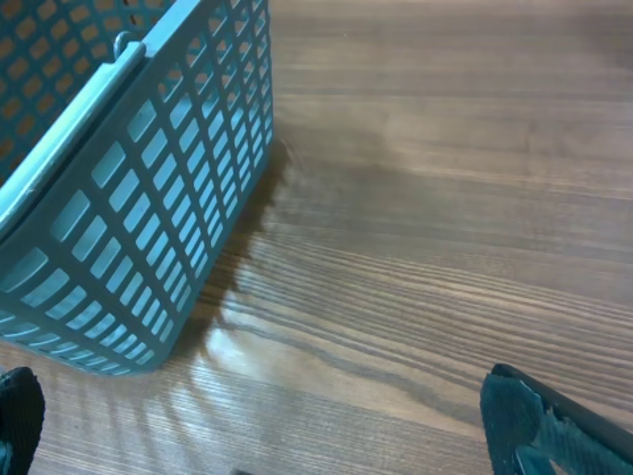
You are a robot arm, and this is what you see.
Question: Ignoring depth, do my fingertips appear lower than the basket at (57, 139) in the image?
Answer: Yes.

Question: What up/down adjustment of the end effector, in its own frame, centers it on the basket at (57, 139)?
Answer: Shift 3.0 cm up.

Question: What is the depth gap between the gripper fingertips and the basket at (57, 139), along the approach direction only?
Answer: I'd say 11.1 cm.

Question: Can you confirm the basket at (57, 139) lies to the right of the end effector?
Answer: No

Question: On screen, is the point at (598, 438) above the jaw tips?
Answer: No.

